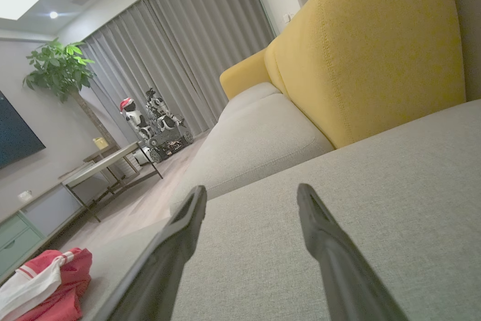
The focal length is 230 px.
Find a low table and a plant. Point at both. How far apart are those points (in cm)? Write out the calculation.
Low table: at (106, 162), depth ≈ 202.4 cm
Plant: at (58, 65), depth ≈ 269.3 cm
Offset in the image plane ≈ 162.1 cm
Depth offset = 269.3 - 202.4 = 66.9 cm
Total distance = √(offset in the image plane² + depth offset²) = √(162.1² + 66.9²) = 175.4 cm
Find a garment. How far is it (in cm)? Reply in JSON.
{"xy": [46, 284], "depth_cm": 34.8}
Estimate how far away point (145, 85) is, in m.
3.647
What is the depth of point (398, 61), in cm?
47.4
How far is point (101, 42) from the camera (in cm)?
340.5
